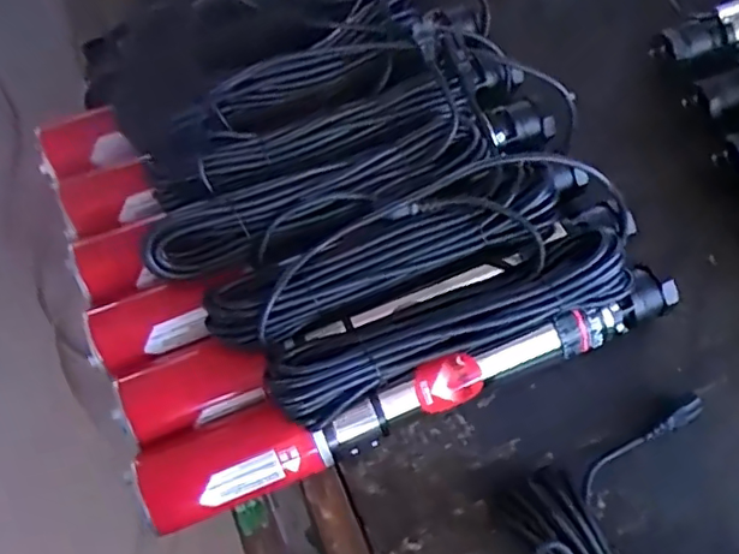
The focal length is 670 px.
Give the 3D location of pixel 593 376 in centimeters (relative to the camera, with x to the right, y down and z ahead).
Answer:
(22.5, 10.0, 66.3)

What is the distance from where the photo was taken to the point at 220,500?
22.70 inches

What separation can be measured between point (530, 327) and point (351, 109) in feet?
0.948

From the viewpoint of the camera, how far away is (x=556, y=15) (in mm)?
896

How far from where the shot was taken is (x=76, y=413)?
1646 millimetres

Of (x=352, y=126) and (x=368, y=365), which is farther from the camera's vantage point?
(x=352, y=126)

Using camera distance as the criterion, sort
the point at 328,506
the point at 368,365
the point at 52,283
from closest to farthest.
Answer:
1. the point at 368,365
2. the point at 328,506
3. the point at 52,283

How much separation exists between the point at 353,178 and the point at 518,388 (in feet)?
0.863

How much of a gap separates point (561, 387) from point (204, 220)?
14.98 inches

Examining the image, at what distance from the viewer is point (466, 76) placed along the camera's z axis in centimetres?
68.4

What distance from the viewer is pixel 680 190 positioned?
73.0 cm

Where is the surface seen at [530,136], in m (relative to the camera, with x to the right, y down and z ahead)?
(0.179, -0.156, 0.739)

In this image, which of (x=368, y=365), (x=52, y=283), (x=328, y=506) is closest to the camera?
(x=368, y=365)

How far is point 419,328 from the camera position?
1.898 feet

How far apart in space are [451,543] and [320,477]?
13.3 centimetres

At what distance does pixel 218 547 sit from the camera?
1760 millimetres

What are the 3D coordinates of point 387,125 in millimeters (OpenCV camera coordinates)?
(18, -153, 679)

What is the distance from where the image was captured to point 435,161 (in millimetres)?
655

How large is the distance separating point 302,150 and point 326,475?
310 mm

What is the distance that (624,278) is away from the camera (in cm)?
61.2

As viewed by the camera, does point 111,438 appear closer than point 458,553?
No

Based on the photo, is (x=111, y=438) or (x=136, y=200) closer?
(x=136, y=200)

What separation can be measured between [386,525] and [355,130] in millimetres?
383
